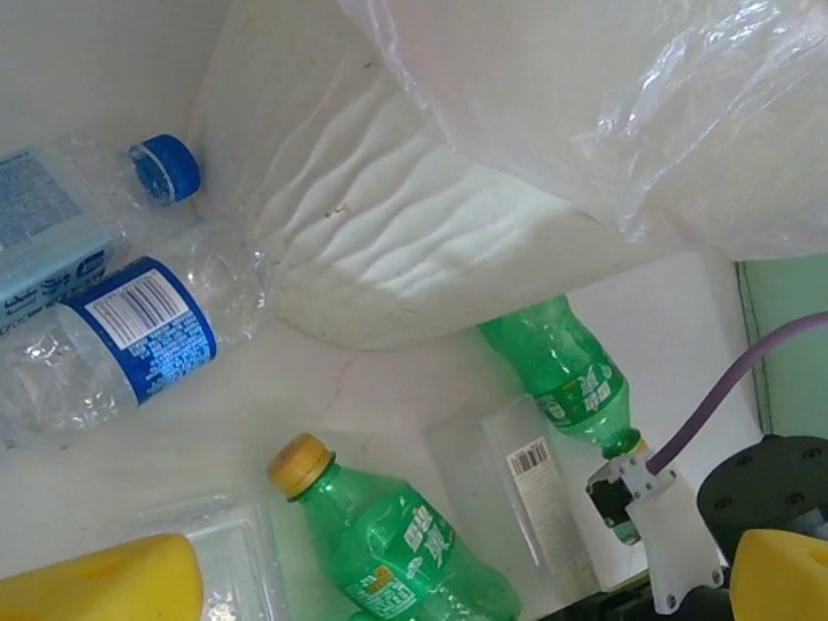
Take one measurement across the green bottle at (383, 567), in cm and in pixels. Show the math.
Physical size ≈ 5.9 cm
Opposite edges: (351, 600), (438, 513)
Size in pixels = √((438 - 351)² + (600 - 513)²) = 123 px
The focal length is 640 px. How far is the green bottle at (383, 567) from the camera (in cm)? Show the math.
Depth = focal length × physical size / size in pixels = 640 × 5.9 / 123 = 30.7 cm
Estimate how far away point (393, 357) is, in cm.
40.1
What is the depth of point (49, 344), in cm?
24.9
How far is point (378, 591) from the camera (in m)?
0.304
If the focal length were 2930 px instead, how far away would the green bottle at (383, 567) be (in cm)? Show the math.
Depth = focal length × physical size / size in pixels = 2930 × 5.9 / 123 = 140.5 cm
